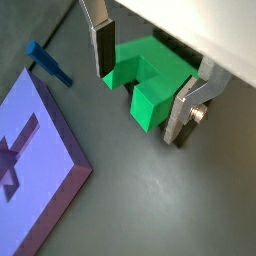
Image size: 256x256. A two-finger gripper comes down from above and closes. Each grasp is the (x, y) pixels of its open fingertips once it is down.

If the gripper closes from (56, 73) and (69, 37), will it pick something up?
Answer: No

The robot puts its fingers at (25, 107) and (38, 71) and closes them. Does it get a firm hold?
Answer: No

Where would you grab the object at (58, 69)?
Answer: [[37, 73], [51, 48]]

